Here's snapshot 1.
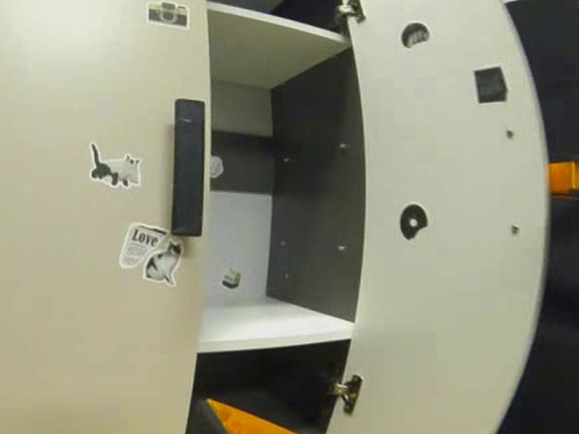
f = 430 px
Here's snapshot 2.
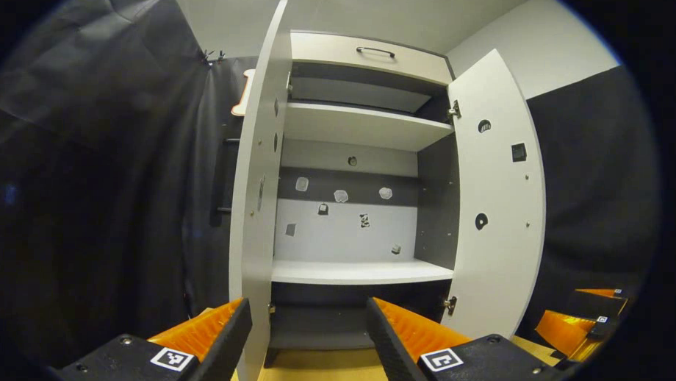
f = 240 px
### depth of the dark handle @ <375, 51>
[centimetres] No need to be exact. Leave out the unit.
54

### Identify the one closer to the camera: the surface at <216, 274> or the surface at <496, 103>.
surface at <496, 103>

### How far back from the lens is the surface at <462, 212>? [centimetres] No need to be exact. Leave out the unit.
51

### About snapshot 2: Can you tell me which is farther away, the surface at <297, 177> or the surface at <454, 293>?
surface at <297, 177>

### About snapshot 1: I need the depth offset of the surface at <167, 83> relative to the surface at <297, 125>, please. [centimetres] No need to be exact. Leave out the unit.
-33

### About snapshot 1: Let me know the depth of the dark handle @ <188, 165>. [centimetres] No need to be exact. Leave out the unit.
37

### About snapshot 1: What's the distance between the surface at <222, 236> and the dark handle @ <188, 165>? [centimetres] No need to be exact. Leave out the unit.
41

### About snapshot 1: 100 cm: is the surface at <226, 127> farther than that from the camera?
nope

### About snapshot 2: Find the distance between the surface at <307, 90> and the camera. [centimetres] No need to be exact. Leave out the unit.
68

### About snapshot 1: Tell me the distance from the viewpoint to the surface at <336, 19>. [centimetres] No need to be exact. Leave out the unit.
57

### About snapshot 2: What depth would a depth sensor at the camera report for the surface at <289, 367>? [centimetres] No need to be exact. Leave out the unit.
45

